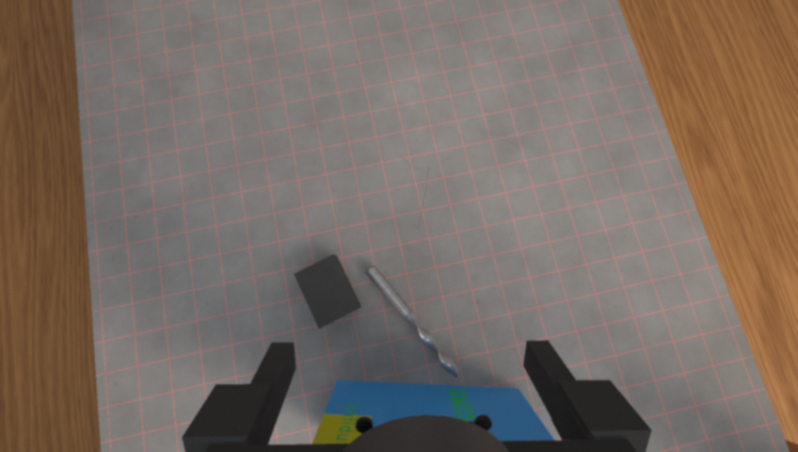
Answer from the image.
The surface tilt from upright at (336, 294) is 90°.
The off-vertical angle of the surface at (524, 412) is 12°.
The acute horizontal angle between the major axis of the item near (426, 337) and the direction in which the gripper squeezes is 50°.
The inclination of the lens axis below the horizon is 79°.
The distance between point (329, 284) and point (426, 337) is 0.09 m.
